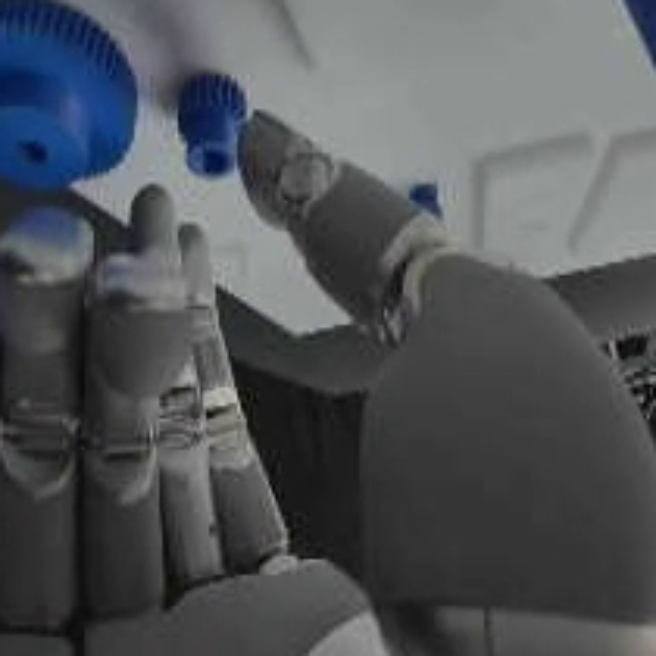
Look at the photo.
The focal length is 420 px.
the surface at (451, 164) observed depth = 7 inches
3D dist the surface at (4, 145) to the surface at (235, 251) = 5 inches
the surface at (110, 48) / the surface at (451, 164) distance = 5 inches
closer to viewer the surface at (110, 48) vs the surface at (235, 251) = The surface at (110, 48)
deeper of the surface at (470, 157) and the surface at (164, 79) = The surface at (470, 157)
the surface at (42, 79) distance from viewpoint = 3 inches
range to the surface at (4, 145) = 4 inches
